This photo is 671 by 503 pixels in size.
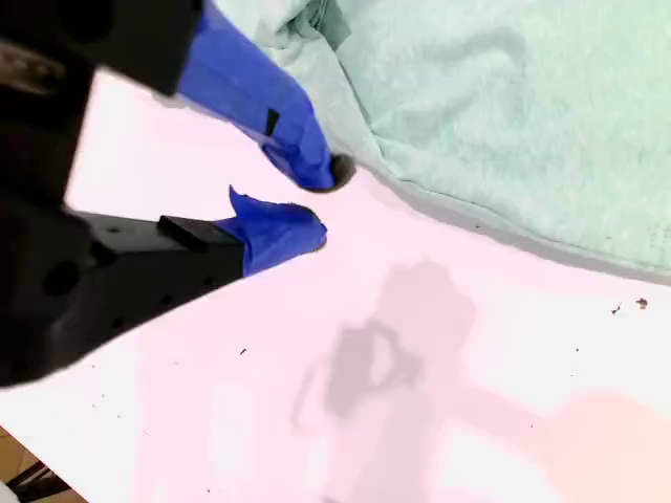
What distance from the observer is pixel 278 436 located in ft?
0.696

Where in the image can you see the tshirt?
[504,105]

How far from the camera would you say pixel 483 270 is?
0.163 meters

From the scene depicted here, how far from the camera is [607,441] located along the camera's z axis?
5.30 inches

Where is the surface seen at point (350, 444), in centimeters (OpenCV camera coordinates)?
(0.5, 8.8, 19.2)

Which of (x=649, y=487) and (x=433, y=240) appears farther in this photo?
(x=433, y=240)

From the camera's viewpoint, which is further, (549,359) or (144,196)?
(144,196)

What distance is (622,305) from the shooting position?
0.135 metres

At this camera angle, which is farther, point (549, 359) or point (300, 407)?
point (300, 407)

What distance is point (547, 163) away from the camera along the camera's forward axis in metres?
0.142

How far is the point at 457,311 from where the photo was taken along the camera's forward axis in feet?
0.550

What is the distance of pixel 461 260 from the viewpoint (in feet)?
0.551

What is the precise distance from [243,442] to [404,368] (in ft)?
0.340

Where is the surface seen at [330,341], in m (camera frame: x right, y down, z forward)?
(-0.004, 0.040, 0.198)

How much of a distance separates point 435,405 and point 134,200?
8.53 inches

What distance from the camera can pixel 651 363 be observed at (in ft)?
0.424

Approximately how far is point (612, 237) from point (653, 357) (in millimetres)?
40

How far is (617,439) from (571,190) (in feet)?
0.273
